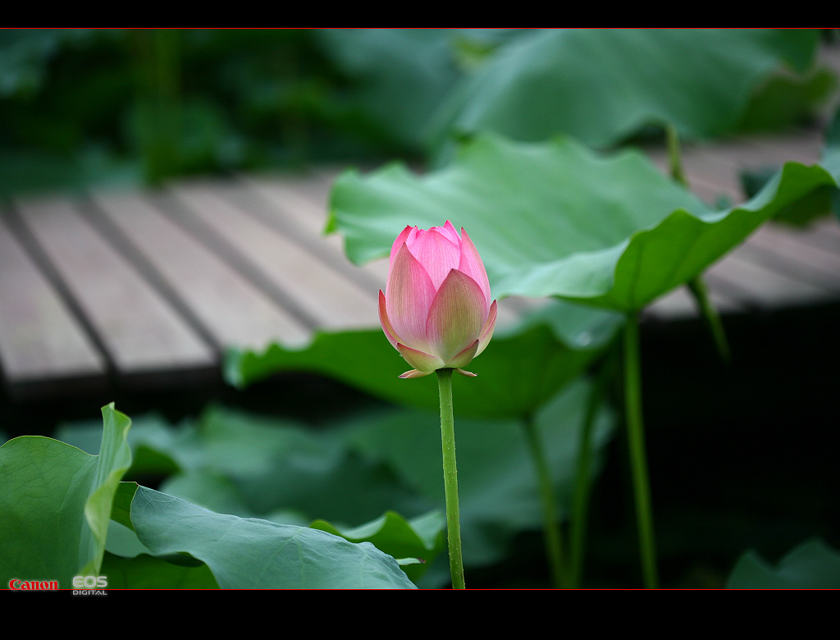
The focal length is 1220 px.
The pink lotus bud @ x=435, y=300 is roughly 0.085 m across.
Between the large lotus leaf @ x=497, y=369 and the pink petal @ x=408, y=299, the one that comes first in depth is the pink petal.
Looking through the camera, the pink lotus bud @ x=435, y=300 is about 0.883 m away.
